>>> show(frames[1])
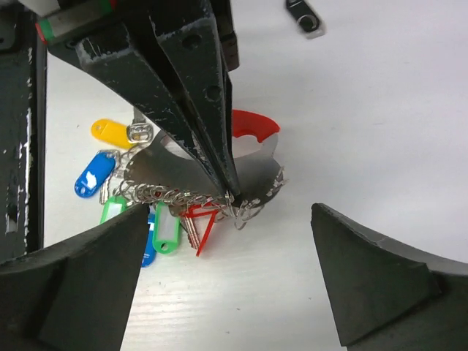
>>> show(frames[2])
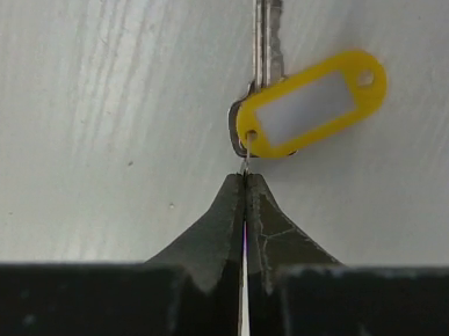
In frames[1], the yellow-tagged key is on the left.
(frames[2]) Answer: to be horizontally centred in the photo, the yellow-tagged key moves left.
